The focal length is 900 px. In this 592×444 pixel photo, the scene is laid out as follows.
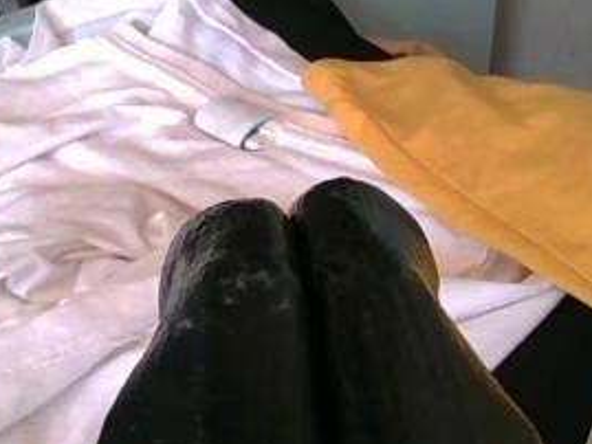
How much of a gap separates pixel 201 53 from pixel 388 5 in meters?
0.15

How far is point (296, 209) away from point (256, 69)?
13.08 inches

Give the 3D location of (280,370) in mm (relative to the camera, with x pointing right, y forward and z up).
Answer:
(-1, 67, -11)

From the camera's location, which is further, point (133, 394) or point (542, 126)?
point (542, 126)

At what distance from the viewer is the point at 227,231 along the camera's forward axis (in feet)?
0.28

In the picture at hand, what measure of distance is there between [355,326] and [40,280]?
0.803 feet

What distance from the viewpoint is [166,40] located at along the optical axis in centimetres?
43.8

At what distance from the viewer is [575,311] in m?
0.26

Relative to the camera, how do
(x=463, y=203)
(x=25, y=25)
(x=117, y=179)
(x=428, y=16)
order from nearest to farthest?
(x=463, y=203), (x=117, y=179), (x=25, y=25), (x=428, y=16)

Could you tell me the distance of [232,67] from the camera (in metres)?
0.42

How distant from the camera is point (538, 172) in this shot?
0.974 feet

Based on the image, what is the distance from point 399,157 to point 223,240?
0.25 m

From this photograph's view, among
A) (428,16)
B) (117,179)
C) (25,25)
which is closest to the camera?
(117,179)

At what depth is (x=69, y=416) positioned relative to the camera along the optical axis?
0.26 meters

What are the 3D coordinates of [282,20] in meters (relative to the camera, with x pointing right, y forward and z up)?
(-0.006, 0.442, 0.100)

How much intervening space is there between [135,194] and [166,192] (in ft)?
0.05

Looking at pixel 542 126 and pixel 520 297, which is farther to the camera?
pixel 542 126

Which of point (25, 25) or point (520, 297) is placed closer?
point (520, 297)

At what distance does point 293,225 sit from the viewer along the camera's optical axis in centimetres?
9.2

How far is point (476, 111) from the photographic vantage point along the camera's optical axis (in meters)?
0.33

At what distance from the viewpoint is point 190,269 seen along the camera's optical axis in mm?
81

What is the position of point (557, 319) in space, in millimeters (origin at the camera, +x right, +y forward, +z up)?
(74, 260, -27)

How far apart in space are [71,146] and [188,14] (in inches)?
3.89
